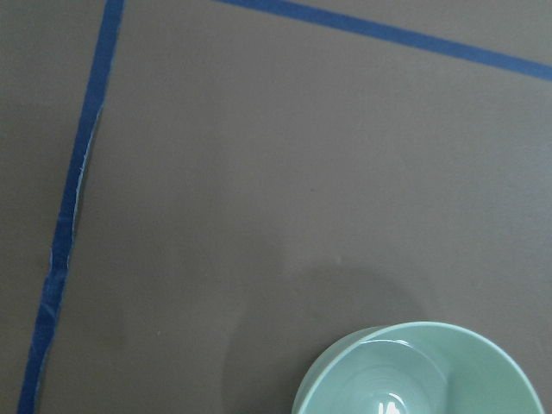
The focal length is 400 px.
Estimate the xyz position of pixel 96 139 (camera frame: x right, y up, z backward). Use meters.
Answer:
(-0.091, 0.036, -0.203)

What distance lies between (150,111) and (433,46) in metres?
0.168

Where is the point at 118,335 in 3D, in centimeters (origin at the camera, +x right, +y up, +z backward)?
(-7.7, -6.2, -19.6)

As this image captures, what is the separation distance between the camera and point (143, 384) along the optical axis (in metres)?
0.196

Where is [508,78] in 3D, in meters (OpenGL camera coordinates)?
(0.141, 0.080, -0.244)

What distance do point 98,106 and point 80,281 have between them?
8.9 centimetres

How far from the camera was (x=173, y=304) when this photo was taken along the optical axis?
20.2cm

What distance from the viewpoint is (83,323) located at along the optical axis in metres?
0.195

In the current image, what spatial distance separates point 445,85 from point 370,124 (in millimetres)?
54

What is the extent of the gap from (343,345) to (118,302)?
0.112m

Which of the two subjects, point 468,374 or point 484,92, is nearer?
point 468,374

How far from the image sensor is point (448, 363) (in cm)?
20.7

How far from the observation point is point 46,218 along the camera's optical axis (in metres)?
0.196

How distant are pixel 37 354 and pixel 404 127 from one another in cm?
22.4

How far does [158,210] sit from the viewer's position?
0.672 feet

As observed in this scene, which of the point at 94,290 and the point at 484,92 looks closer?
the point at 94,290

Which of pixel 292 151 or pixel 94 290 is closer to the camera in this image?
pixel 94 290

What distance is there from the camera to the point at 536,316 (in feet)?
0.759

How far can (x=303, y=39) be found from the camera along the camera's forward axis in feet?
0.741

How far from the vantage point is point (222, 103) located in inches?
8.47

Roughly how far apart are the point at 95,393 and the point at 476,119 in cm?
25.4
